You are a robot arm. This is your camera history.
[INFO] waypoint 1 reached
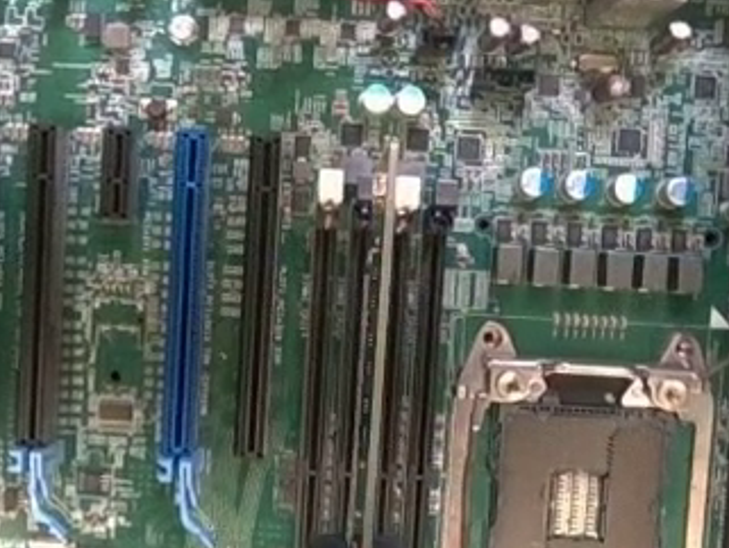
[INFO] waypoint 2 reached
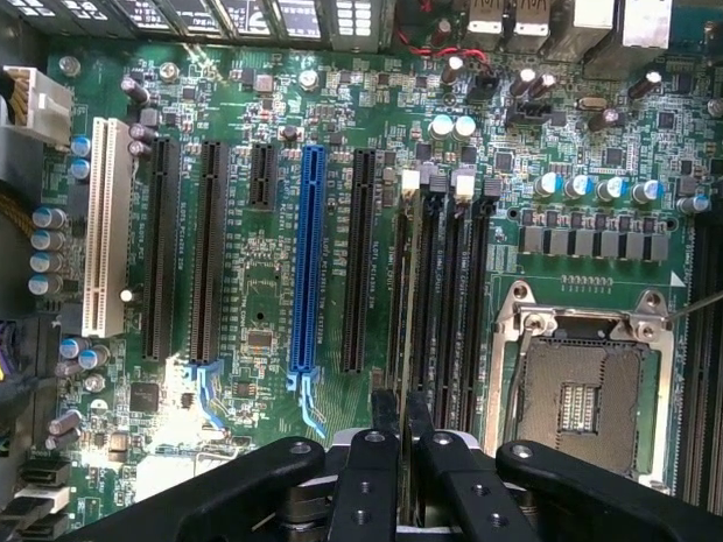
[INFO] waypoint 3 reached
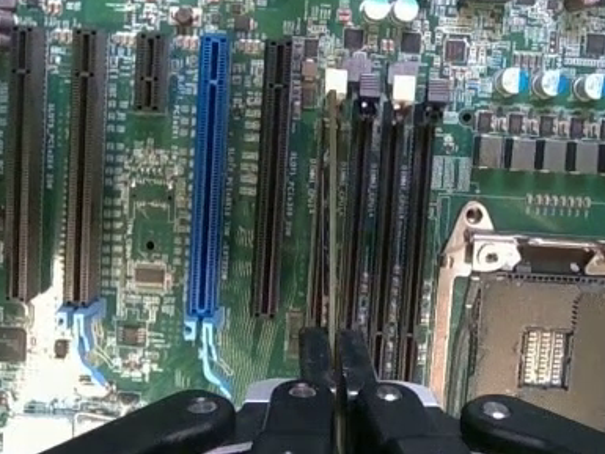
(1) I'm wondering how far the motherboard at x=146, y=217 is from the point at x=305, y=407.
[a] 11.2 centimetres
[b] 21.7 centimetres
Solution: [a] 11.2 centimetres
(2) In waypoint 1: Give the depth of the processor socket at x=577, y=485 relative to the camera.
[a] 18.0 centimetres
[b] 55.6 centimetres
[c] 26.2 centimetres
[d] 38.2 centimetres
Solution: [c] 26.2 centimetres
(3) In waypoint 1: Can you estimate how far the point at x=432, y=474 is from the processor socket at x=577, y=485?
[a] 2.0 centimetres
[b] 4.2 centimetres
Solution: [b] 4.2 centimetres
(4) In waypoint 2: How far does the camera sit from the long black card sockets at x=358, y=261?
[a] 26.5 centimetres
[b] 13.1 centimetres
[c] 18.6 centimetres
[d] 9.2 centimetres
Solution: [c] 18.6 centimetres
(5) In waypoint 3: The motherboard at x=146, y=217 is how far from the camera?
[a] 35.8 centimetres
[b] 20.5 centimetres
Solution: [b] 20.5 centimetres
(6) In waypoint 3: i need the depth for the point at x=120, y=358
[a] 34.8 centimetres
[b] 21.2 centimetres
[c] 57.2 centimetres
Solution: [b] 21.2 centimetres
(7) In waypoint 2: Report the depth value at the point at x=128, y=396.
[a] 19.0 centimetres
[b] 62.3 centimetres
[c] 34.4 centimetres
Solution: [a] 19.0 centimetres
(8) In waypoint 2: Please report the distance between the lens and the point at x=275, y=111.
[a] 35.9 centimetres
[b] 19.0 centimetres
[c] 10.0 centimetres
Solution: [b] 19.0 centimetres
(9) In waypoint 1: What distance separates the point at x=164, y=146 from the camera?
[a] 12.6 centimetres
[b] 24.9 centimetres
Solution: [b] 24.9 centimetres
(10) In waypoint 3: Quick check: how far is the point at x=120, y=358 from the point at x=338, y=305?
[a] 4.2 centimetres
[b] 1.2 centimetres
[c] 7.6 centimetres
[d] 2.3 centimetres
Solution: [c] 7.6 centimetres
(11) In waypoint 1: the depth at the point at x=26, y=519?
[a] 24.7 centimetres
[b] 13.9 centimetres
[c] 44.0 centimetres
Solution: [a] 24.7 centimetres
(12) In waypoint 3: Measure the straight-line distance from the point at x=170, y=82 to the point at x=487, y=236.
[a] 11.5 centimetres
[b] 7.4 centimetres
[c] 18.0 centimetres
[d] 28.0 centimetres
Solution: [a] 11.5 centimetres
